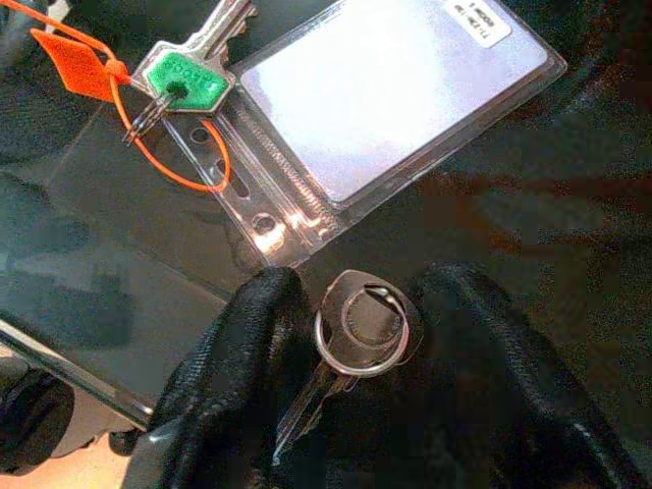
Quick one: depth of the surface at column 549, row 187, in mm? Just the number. 114
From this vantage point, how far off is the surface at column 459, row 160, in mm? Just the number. 116
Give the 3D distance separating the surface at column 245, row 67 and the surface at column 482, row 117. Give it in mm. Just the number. 70
